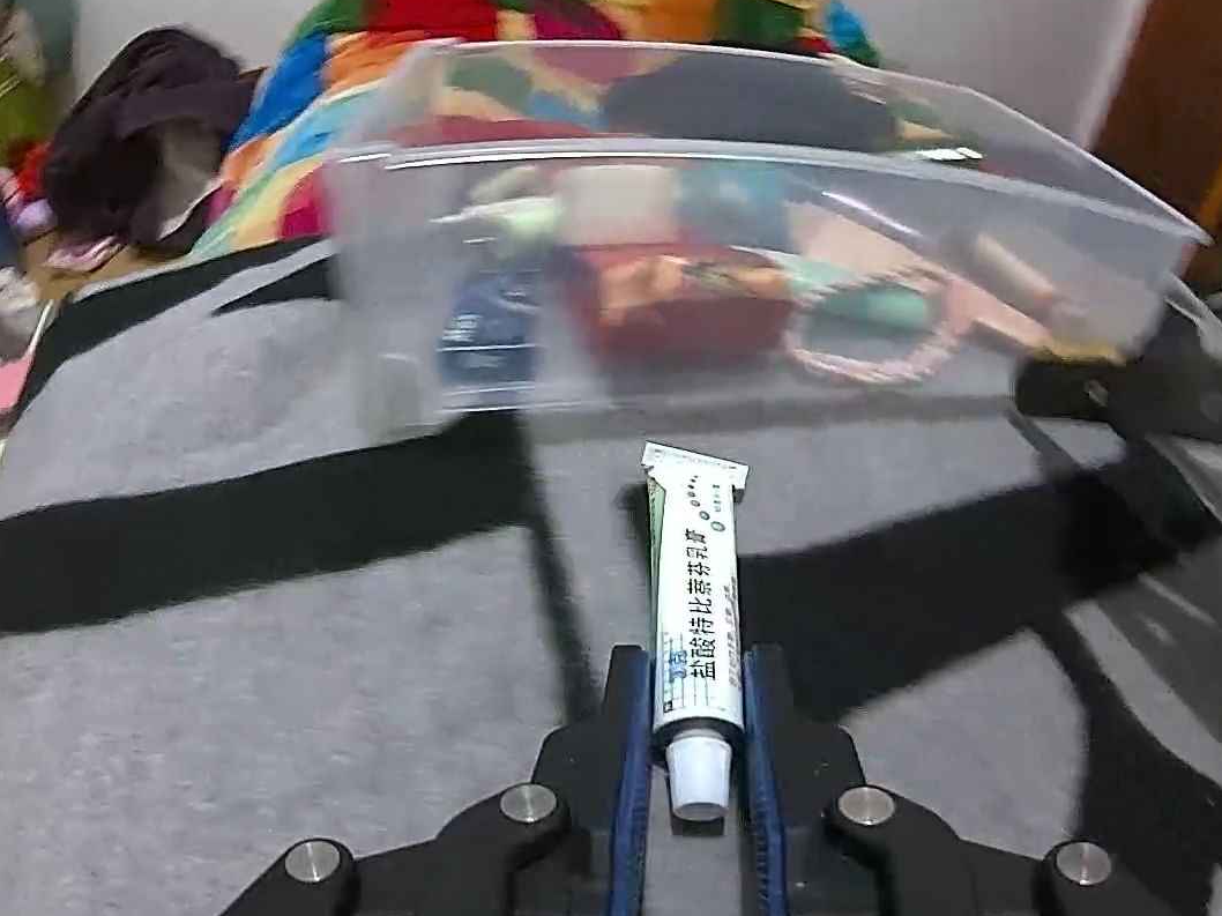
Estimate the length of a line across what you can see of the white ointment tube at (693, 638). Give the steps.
True span ≈ 1.6 cm
Opposite edges: (653, 638), (740, 638)
Span in the image = 740 - 653 = 87 px
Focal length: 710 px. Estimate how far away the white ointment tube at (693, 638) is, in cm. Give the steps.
Depth = focal length × true span / span in the image = 710 × 1.6 / 87 = 13.1 cm
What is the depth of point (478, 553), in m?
0.146
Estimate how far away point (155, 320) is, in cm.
19.6
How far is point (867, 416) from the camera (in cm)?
19.8
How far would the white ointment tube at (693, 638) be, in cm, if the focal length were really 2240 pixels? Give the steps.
Depth = focal length × true span / span in the image = 2240 × 1.6 / 87 = 41.2 cm
